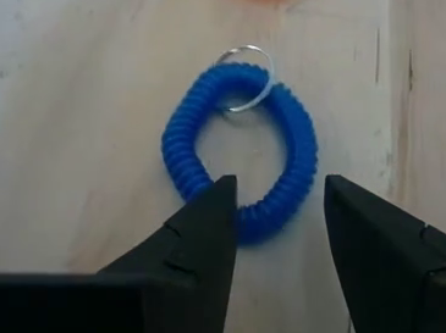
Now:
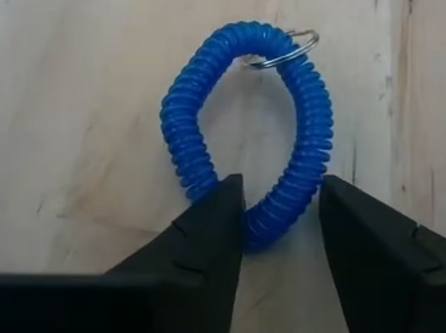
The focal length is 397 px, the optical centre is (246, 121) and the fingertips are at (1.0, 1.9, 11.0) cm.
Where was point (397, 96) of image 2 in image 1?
[397, 172]
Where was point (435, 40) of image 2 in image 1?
[433, 117]
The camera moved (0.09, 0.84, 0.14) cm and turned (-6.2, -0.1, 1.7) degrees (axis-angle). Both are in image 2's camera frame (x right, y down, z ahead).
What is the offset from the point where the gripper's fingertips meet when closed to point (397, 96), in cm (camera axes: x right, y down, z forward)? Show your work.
Match in image 1: (397, 172)
Lens distortion: small
With the camera's turn undone = (397, 172) rotated by (6.2, 0.1, -1.7) degrees = (397, 124)
Disparity in y = 124 − 96 = 28 px
Pixels from centre = 124 − 121 = 3 px
Depth = (focal length × move down − pixels from centre × move ahead) ÷ disparity = (397 × 0.84 − 3 × 0.14) ÷ 28 = (333.48 − 0.42) ÷ 28 = 333.06 ÷ 28 = 11.9 cm
Right of the camera = (x − centre x) × depth ÷ focal length = (397 − 246) × 11.9 ÷ 397 = 4.5 cm
Down from the camera = (y − centre y) × depth ÷ focal length = (96 − 121) × 11.9 ÷ 397 = -0.7 cm
Offset = (right, down, depth) − fingertips = (4.5, -0.7, 11.9) − (1.0, 1.9, 11.0) = (3.5, -2.6, 0.9) cm
Between the fingers? no
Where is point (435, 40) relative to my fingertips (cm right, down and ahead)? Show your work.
Match in image 1: (433, 117)
Lens distortion: small
With the camera's turn undone = (433, 117) rotated by (6.2, 0.1, -1.7) degrees = (434, 68)
Disparity in y = 68 − 40 = 28 px
Pixels from centre = 68 − 121 = -53 px
Depth = (focal length × move down − pixels from centre × move ahead) ÷ disparity = (397 × 0.84 − (-53) × 0.14) ÷ 28 = (333.48 − (-7.42)) ÷ 28 = 340.9 ÷ 28 = 12.2 cm
Right of the camera = (x − centre x) × depth ÷ focal length = (435 − 246) × 12.2 ÷ 397 = 5.8 cm
Down from the camera = (y − centre y) × depth ÷ focal length = (40 − 121) × 12.2 ÷ 397 = -2.5 cm
Offset = (right, down, depth) − fingertips = (5.8, -2.5, 12.2) − (1.0, 1.9, 11.0) = (4.8, -4.4, 1.2) cm
Between the fingers? no
